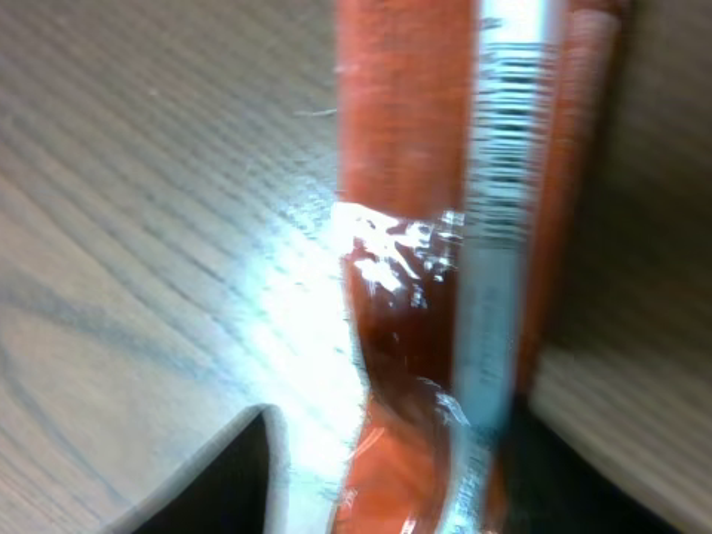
The barcode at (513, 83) gets reached by a sideways scan starting at the image centre if the scan goes which way, right or left?
right
To retreat from the barcode, should a gripper at the image's centre head left or right in the picture?
left
